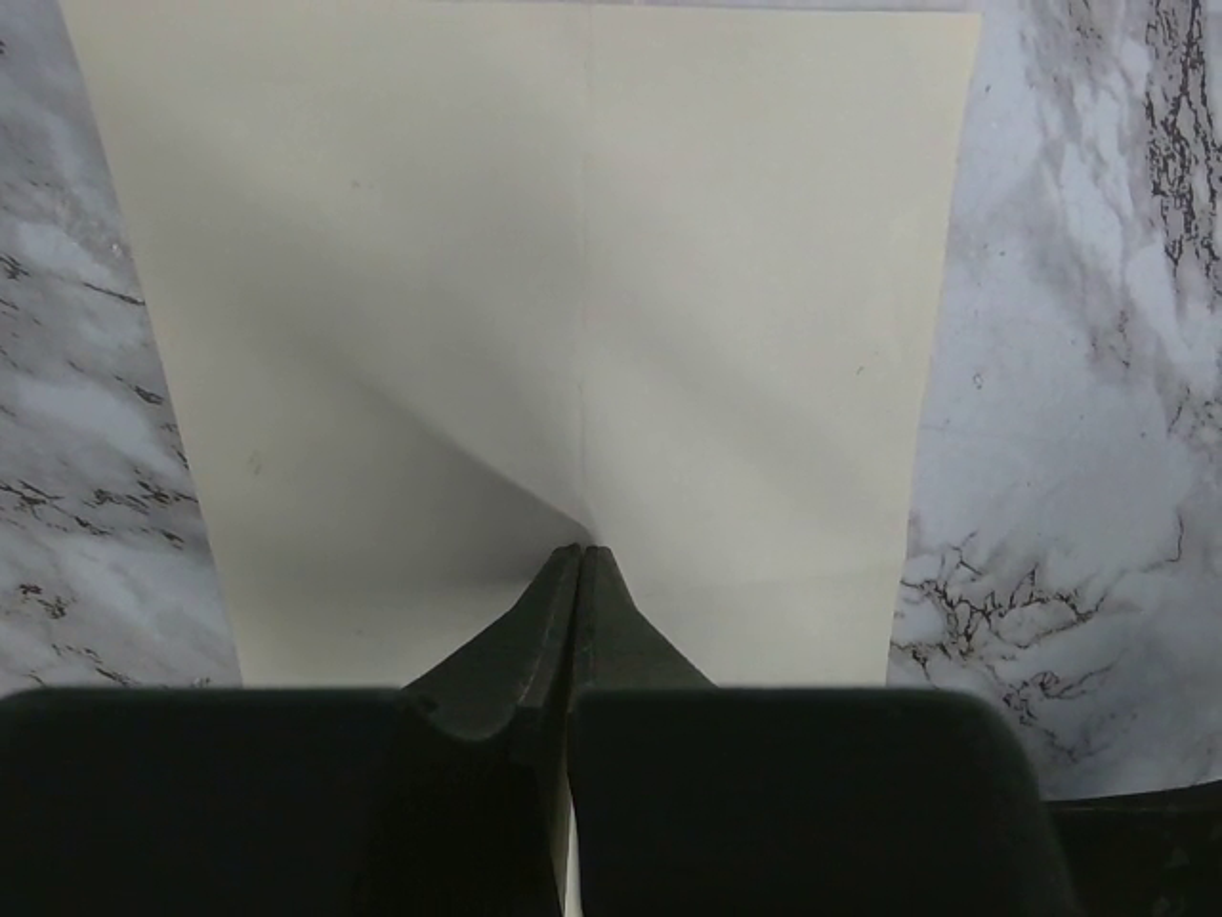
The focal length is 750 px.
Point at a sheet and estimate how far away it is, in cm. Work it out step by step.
Position in the image: (510, 281)
Endpoints: (159, 341), (930, 341)
Apparent size = 930 - 159 = 771 px
Actual size ≈ 14.2 cm
Distance from the camera = focal length × actual size / apparent size = 750 × 14.2 / 771 = 13.8 cm
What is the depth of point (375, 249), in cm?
12.1
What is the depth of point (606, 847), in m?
0.029
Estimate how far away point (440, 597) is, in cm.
14.9
